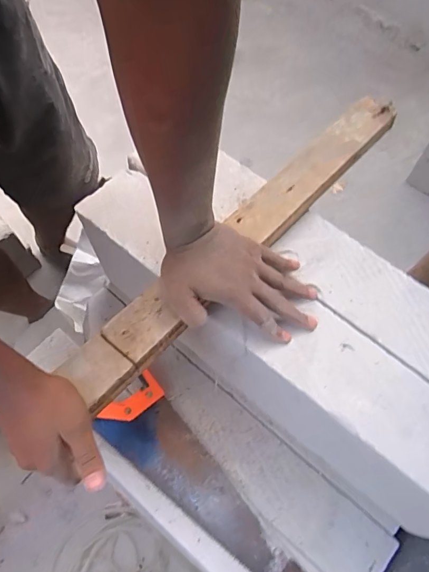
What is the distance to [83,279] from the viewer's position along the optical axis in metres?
0.784

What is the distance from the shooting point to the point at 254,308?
0.420 m

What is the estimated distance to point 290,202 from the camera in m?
0.495

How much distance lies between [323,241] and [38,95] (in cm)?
39.4

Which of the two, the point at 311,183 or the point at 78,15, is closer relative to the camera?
the point at 311,183

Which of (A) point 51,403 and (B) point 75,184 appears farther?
(B) point 75,184

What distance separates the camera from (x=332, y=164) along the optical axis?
20.82 inches

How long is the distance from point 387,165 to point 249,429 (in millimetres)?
1375

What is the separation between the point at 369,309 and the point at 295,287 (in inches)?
3.57

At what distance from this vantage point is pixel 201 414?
60.1cm

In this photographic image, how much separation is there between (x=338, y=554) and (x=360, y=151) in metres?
0.537

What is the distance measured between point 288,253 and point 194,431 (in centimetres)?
29.7

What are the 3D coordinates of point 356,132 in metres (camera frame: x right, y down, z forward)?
(0.186, -0.198, 0.542)

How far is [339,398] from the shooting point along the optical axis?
412mm

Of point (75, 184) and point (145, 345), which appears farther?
point (75, 184)

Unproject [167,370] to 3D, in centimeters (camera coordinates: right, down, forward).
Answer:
(-7.4, 13.7, 63.6)

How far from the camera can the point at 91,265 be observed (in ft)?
2.468

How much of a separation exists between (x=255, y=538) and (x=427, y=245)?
3.893 ft

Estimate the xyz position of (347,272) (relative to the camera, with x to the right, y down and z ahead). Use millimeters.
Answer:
(160, -14, 487)

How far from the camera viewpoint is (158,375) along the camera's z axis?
0.632 m

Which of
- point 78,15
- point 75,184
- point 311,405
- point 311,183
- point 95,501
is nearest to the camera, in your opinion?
point 311,183

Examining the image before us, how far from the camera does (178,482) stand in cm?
54.8

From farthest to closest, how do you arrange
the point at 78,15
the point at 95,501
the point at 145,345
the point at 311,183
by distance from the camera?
the point at 78,15, the point at 95,501, the point at 311,183, the point at 145,345
